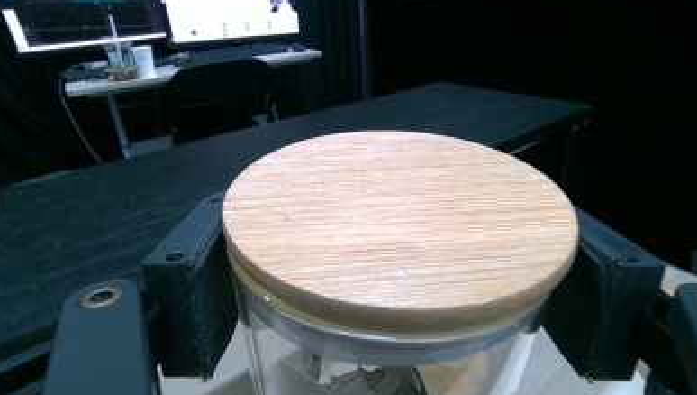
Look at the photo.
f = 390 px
If I'm looking through this camera, how far away is the jar at column 397, row 222 (centimetres)?

6.3 cm

What's the camera's distance to point column 101, row 0 (centimetres)?

154.7 cm

How much distance separates the camera from point column 537, row 183 (centimetres)?

7.5 cm

